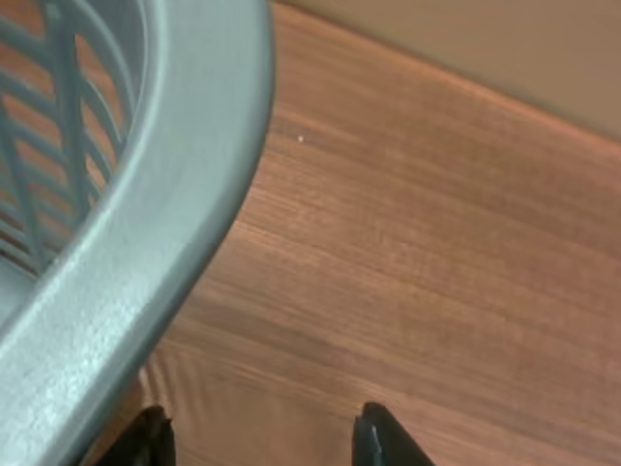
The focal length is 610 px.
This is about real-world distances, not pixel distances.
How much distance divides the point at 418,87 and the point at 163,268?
420 millimetres

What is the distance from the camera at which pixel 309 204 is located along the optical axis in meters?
0.404

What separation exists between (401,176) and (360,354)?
0.425ft

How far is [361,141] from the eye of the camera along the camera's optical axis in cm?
43.2

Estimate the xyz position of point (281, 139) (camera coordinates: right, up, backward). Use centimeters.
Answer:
(-2.1, 6.5, -42.2)

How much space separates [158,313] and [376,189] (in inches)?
14.02

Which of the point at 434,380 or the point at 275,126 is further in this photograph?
the point at 275,126

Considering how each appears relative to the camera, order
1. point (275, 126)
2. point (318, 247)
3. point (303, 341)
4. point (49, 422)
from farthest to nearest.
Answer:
point (275, 126) > point (318, 247) > point (303, 341) > point (49, 422)

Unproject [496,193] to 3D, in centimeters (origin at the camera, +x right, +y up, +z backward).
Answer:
(12.9, 2.8, -43.4)

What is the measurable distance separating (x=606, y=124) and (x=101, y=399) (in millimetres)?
481

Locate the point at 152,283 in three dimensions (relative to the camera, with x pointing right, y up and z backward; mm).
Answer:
(-18, -6, -69)

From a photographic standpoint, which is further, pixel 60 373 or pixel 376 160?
pixel 376 160

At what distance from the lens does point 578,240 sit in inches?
16.89

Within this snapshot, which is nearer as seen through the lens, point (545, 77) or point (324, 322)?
point (324, 322)

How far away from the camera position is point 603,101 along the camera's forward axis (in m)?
0.451

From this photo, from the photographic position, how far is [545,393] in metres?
0.378

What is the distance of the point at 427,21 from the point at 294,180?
0.511 ft

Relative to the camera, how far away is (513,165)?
1.465ft

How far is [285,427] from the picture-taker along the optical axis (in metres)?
0.342

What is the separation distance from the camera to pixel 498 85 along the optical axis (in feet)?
1.545

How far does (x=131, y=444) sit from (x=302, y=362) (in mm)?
286

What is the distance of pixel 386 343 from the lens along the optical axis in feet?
1.225

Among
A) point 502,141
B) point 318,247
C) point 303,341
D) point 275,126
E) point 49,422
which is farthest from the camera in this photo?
point 502,141
